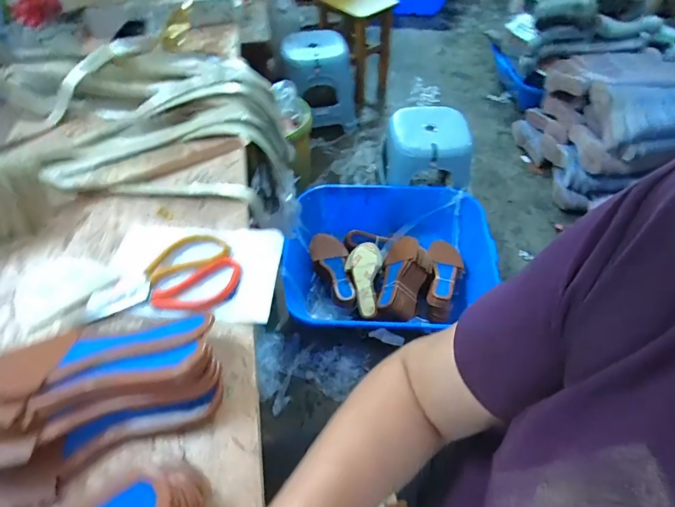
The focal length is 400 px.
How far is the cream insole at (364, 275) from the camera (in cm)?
115.6
